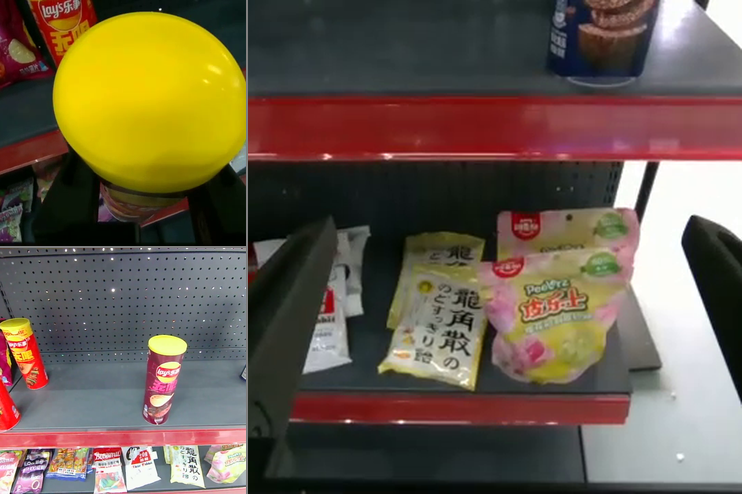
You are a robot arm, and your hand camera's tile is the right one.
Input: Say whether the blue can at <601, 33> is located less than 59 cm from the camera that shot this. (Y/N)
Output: Y
